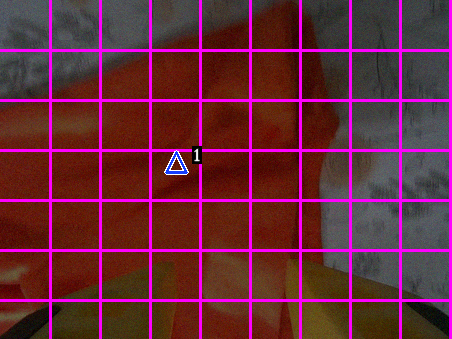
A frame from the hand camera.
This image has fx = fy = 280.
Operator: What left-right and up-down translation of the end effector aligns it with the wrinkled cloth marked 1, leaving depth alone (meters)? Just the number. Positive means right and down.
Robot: (-0.028, -0.012)
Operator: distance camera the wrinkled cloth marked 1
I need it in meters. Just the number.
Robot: 0.148
